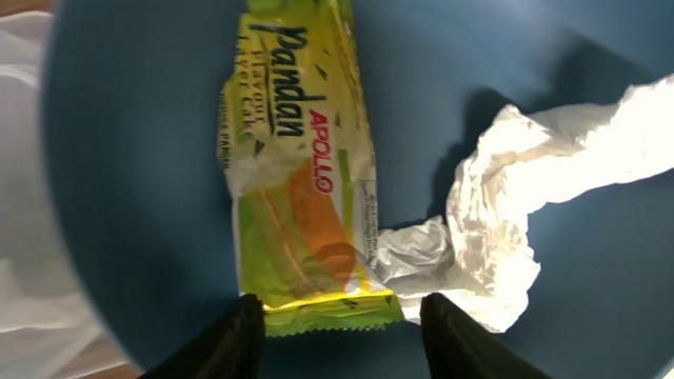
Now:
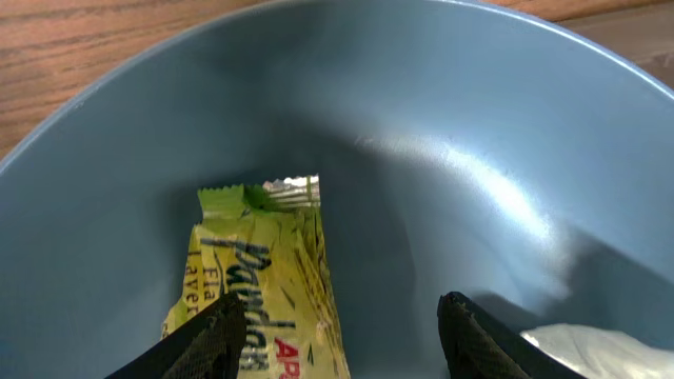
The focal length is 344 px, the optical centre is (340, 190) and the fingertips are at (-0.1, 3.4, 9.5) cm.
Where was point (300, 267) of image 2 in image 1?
[332, 43]
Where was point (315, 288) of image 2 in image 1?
[343, 61]
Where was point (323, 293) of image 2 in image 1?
[349, 66]
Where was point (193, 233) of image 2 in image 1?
[241, 19]
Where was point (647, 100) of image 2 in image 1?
out of view
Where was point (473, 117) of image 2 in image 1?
out of view
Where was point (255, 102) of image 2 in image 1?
out of view
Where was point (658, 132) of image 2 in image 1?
out of view
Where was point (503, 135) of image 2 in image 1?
out of view
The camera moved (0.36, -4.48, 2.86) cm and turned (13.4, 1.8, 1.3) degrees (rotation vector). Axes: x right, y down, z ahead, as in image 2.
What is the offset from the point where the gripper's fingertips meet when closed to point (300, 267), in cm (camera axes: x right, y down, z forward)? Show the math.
In image 1: (332, 43)
Lens distortion: small
Corrected for the turn = (332, 43) rotated by (-13.4, -1.8, -1.3) degrees = (320, 131)
Shift in y = 131 - 267 = -136 px
Pixels from centre = 131 - 190 = -59 px
Depth = (focal length * move down - pixels from centre * move ahead) / shift = (344 * (-4.48) - (-59) * 2.86) / (-136) = (-1541.12 - (-168.74)) / (-136) = -1372.38 / (-136) = 10.1 cm
Right of the camera = (x - centre x) * depth / focal length = (300 - 340) * 10.1 / 344 = -1.2 cm
Down from the camera = (y - centre y) * depth / focal length = (267 - 190) * 10.1 / 344 = 2.3 cm
From the fingertips = (right, down, depth) - fingertips = (-1.2, 2.3, 10.1) - (-0.1, 3.4, 9.5) = (-1.1, -1.1, 0.6) cm
If I closed now, would that point be between the fingertips? maybe
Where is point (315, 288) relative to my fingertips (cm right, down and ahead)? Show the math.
In image 1: (343, 61)
Lens distortion: small
Corrected for the turn = (343, 61) rotated by (-13.4, -1.8, -1.3) degrees = (330, 147)
Shift in y = 147 - 288 = -141 px
Pixels from centre = 147 - 190 = -43 px
Depth = (focal length * move down - pixels from centre * move ahead) / shift = (344 * (-4.48) - (-43) * 2.86) / (-141) = (-1541.12 - (-122.98)) / (-141) = -1418.14 / (-141) = 10.1 cm
Right of the camera = (x - centre x) * depth / focal length = (315 - 340) * 10.1 / 344 = -0.7 cm
Down from the camera = (y - centre y) * depth / focal length = (288 - 190) * 10.1 / 344 = 2.9 cm
From the fingertips = (right, down, depth) - fingertips = (-0.7, 2.9, 10.1) - (-0.1, 3.4, 9.5) = (-0.6, -0.5, 0.6) cm
If I closed now, would that point be between the fingertips? maybe
